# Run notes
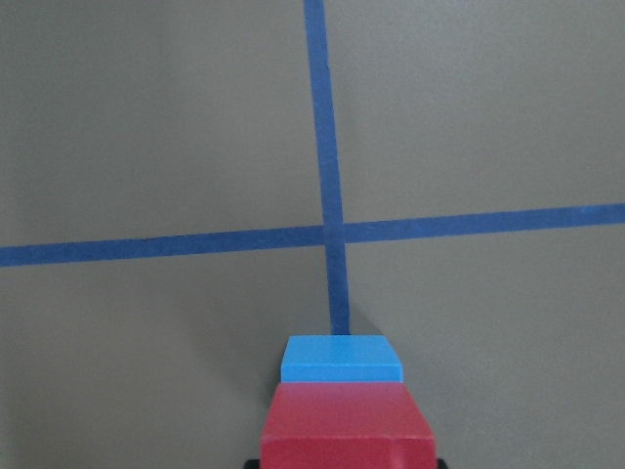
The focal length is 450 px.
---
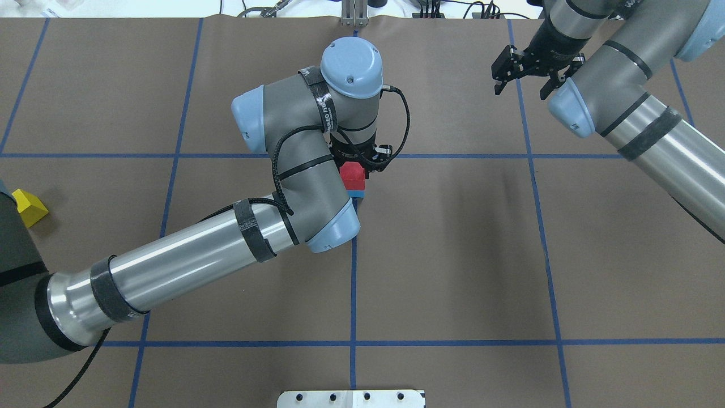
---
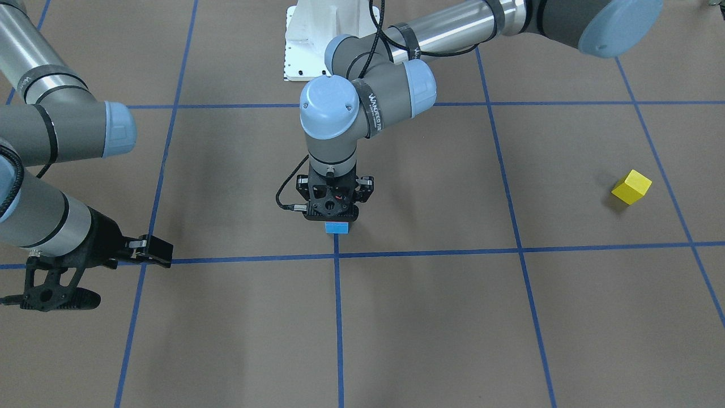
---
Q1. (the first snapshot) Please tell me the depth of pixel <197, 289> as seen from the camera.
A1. The depth is 22.8 centimetres.

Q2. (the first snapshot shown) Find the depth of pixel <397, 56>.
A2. Around 22.4 centimetres.

